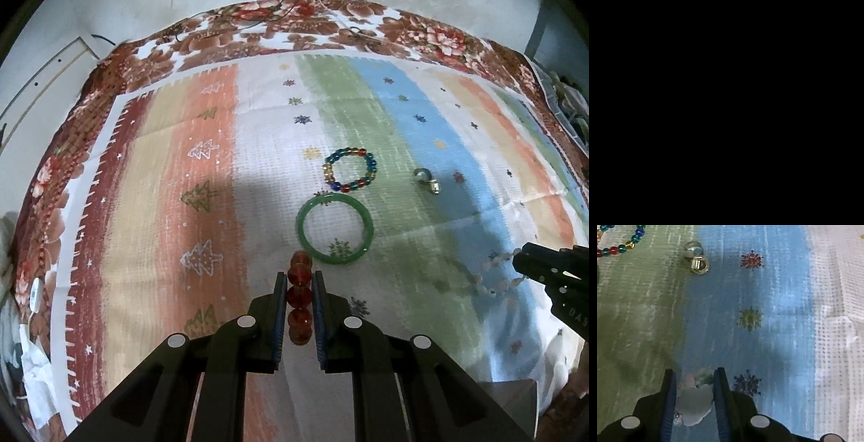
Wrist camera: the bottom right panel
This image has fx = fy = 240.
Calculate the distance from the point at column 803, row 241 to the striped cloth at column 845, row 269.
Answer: About 0.054 m
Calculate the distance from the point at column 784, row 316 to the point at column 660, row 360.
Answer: About 0.112 m
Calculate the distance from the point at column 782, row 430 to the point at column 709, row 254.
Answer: About 0.191 m
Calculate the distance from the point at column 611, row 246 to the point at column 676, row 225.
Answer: About 0.077 m
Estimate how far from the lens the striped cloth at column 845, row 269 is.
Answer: About 0.227 m
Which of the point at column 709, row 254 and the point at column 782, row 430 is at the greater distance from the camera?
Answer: The point at column 709, row 254
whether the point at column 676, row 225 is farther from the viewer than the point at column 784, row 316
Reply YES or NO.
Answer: YES
